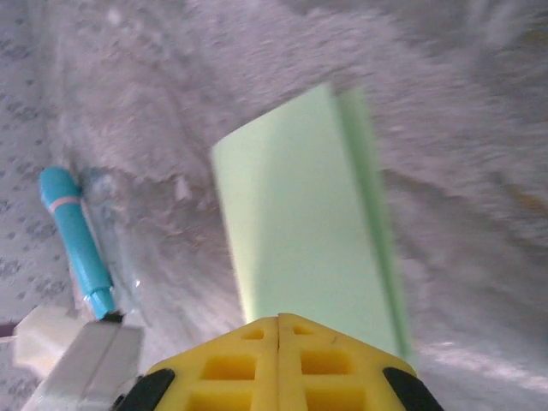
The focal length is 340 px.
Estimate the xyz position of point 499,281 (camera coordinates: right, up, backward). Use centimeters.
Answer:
(6.3, -2.1, -9.3)

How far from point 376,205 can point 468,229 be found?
0.031 m

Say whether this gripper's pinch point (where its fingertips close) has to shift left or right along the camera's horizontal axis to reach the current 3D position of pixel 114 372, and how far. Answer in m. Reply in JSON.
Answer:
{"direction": "left", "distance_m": 0.058}

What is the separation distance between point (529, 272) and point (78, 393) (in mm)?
140

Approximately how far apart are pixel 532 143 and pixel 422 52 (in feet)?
0.132

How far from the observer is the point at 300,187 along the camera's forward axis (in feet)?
0.480

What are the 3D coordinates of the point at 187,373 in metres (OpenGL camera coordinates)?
(-0.017, -0.032, -0.063)

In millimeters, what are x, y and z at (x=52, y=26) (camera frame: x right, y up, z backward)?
(-318, 257, -473)

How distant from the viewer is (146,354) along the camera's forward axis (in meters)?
0.344

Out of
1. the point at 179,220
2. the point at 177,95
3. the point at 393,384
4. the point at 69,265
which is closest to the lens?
the point at 393,384

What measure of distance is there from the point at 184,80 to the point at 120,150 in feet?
0.477

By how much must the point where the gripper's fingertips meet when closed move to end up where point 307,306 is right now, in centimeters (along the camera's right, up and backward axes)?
(1.4, -1.1, -6.0)

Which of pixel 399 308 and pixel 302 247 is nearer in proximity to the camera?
pixel 399 308

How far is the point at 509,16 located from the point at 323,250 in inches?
3.79

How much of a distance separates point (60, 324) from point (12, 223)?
61.1cm

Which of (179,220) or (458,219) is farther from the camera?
(179,220)

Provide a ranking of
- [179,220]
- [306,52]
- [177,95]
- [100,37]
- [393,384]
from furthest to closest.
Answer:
[100,37] → [179,220] → [177,95] → [306,52] → [393,384]

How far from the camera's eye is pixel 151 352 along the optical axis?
331mm

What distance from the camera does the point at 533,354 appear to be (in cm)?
8.9

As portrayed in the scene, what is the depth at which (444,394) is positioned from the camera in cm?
10.9

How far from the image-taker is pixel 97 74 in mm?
346

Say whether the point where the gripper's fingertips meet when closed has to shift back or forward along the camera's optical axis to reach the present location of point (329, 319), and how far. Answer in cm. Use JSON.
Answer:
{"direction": "forward", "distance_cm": 5.1}

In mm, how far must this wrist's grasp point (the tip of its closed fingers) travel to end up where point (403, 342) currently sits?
53

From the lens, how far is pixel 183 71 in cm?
20.9

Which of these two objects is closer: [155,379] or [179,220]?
[155,379]

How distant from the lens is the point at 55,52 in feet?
1.596

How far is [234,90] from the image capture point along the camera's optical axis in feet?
0.567
